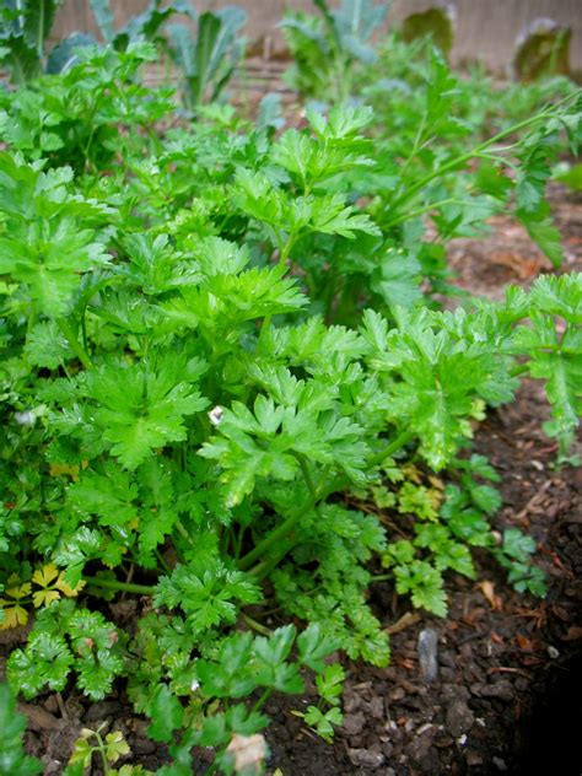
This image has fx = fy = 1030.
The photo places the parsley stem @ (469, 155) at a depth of 808 mm.
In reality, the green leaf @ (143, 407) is 64 mm wide.
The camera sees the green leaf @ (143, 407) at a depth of 638 mm.
